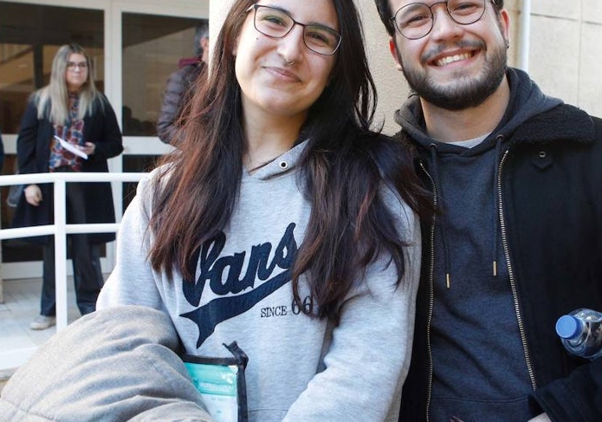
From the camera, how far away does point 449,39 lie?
5.86 ft

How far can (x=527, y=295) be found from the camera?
1.71m

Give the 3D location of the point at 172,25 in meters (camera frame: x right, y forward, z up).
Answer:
(-1.24, 8.72, 1.81)

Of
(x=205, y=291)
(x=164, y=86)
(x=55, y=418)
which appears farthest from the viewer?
(x=164, y=86)

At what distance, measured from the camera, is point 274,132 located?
6.03 ft

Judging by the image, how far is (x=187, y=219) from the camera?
172cm

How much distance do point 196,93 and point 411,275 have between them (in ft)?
2.21

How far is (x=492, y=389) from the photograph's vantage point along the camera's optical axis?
67.8 inches

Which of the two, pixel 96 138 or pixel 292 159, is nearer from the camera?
pixel 292 159

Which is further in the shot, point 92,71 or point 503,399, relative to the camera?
point 92,71

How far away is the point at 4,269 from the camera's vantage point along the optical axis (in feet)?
26.0

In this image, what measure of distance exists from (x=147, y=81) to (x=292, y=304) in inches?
287

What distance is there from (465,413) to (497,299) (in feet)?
0.79

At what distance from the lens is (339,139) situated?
1.79 metres

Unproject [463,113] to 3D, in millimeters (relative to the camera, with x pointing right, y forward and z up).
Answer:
(346, 1841, 208)

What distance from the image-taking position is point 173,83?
240 inches

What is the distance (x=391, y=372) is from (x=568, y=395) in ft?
1.15

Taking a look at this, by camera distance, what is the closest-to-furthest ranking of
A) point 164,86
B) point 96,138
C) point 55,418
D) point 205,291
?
point 55,418 → point 205,291 → point 96,138 → point 164,86

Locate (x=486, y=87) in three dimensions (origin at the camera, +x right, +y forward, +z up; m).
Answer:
(0.38, 1.79, 0.26)

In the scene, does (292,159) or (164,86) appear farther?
(164,86)

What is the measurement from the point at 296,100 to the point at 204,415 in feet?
2.17

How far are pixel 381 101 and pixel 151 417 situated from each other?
73.9 inches

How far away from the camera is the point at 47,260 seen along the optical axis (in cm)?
652
